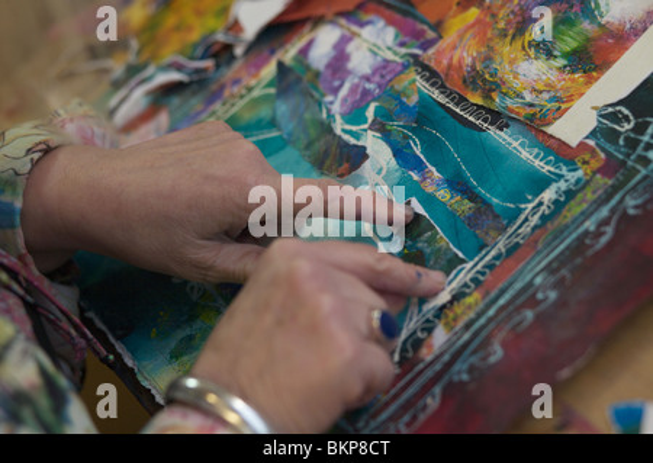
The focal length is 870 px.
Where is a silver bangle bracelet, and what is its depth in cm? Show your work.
Location: (216, 404)
Opposite edges: (171, 383), (272, 431)
Apparent span = sqrt((272 - 171)^2 + (431 - 383)^2) = 112 px
Real span: about 6.2 cm
Distance = focal length * real span / apparent span = 870 * 6.2 / 112 = 48.2 cm
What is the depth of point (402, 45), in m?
0.693
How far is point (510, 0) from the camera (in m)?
0.644
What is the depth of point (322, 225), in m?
0.611
